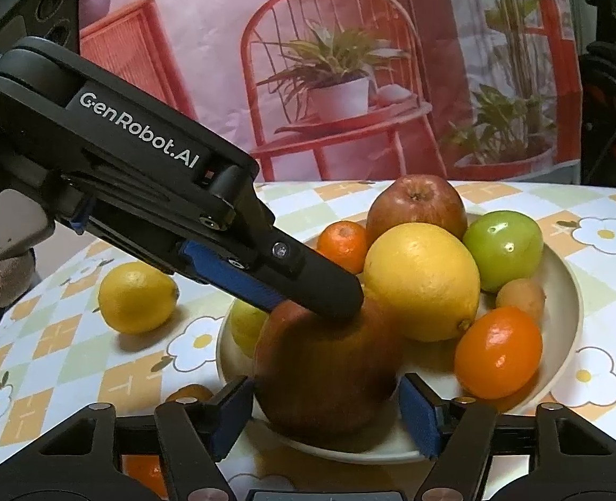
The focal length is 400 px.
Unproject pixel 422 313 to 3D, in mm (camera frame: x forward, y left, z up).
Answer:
(166, -50, -27)

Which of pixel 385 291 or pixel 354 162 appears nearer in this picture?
pixel 385 291

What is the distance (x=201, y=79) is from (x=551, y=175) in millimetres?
973

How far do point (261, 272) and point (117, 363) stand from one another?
8.09 inches

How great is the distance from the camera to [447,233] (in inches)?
7.13

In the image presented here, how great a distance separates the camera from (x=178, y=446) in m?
0.07

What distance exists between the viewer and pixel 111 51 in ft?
2.33

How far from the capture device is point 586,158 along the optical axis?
1024 mm

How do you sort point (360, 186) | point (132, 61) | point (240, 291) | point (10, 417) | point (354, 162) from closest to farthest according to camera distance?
point (240, 291)
point (10, 417)
point (360, 186)
point (132, 61)
point (354, 162)

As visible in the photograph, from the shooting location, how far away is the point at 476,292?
0.17 m

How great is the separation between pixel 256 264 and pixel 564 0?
1.19 m

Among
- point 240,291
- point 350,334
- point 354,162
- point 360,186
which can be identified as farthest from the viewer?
point 354,162

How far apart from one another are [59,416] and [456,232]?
294 millimetres

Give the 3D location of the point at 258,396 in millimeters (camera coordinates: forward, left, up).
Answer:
(135, 18, -52)

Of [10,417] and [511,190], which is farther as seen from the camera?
[511,190]

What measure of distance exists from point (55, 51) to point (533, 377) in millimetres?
202

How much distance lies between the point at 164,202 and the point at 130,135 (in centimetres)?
1.9

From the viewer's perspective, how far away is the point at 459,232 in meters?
0.22

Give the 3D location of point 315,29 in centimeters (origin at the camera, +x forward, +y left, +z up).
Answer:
(76.8, -1.1, 48.2)

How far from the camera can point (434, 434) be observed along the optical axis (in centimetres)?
9.0

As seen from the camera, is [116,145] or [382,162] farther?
[382,162]

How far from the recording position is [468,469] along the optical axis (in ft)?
0.20

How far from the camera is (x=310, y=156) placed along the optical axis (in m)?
0.90
